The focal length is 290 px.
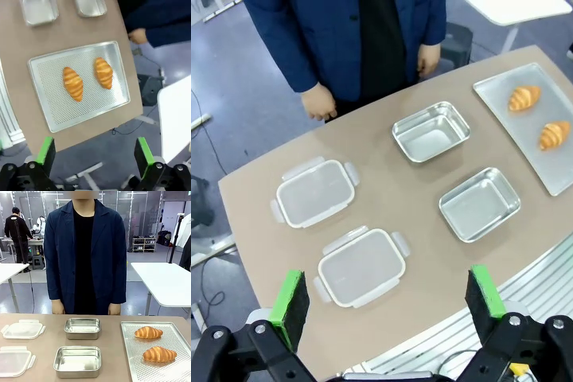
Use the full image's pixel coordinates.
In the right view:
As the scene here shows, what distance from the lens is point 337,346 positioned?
600mm

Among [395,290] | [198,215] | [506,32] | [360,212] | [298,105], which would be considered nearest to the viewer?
[395,290]

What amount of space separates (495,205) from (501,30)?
2.14 metres

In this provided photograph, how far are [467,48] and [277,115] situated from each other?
129.9cm

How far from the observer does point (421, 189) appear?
0.72 meters

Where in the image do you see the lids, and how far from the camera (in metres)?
[361, 266], 0.660 metres

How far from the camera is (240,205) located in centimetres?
71.6

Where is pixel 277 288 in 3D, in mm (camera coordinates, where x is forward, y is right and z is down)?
(647, -254, 237)

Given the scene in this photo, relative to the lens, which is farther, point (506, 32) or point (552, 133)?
point (506, 32)

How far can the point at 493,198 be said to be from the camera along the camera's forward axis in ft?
2.31

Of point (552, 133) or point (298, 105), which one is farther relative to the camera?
point (298, 105)

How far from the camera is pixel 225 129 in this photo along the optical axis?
1.83 metres

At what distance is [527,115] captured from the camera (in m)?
0.79

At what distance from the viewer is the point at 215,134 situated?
182.6 centimetres

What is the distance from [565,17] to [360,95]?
9.626 feet

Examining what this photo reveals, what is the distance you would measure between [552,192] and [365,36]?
0.64 metres

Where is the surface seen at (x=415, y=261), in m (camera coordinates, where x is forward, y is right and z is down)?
(0.662, 0.077, 0.165)

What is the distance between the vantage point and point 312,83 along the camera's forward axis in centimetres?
73.5
